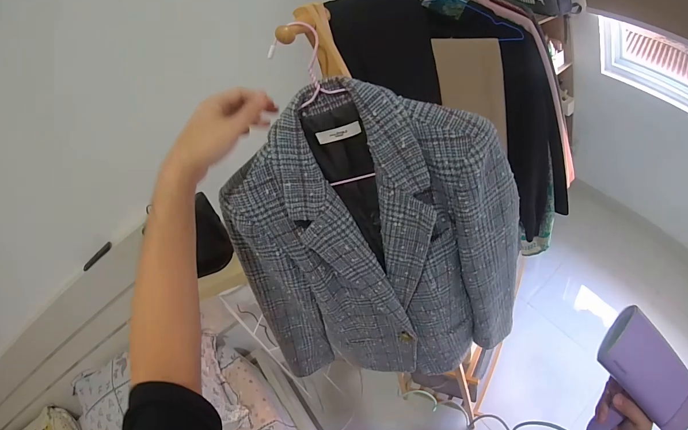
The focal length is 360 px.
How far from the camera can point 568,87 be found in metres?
1.53

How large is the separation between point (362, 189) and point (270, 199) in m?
0.13

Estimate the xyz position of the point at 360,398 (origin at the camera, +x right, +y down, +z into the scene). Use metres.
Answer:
(0.092, 0.842, 1.477)

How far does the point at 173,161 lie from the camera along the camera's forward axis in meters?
0.36

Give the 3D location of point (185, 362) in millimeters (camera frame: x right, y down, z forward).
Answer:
(-161, 149, 312)

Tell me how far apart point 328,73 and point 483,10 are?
59.5 cm

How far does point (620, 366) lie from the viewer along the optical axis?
25.7cm

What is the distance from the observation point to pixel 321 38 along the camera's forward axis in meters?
0.36

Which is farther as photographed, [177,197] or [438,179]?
[438,179]

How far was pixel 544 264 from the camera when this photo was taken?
1.85 m

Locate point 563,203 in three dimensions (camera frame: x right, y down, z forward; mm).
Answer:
(712, -57, 988)

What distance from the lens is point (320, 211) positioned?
475mm

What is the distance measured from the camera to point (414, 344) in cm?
71.3

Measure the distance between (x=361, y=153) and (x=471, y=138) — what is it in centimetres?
14.5

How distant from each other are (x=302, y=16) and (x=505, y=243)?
45.4cm

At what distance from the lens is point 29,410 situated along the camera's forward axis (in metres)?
0.84

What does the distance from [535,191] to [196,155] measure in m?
0.95

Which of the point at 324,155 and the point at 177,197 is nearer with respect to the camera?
the point at 177,197

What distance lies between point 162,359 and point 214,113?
0.28m

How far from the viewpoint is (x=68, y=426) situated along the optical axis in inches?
35.51
